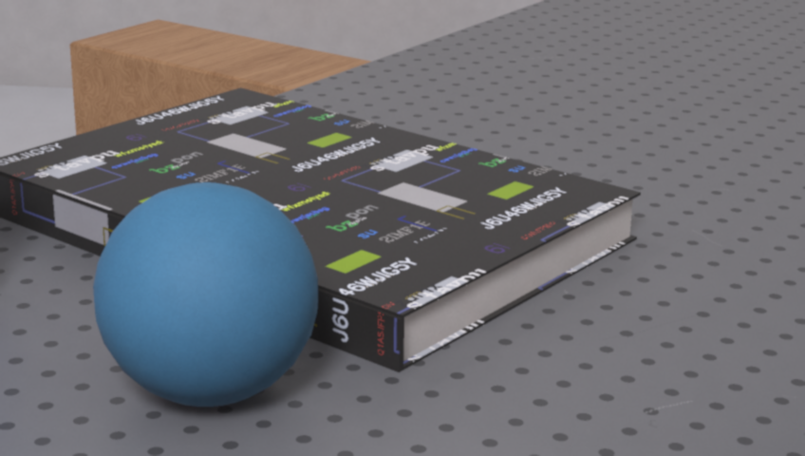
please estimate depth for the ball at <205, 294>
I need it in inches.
approximately 13.2 inches
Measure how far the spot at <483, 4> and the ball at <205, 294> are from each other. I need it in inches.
approximately 105.6 inches
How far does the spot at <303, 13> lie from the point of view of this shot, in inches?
approximately 118.3 inches
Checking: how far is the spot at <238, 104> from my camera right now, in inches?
approximately 22.0 inches
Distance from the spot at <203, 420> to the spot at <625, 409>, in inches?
approximately 4.3 inches
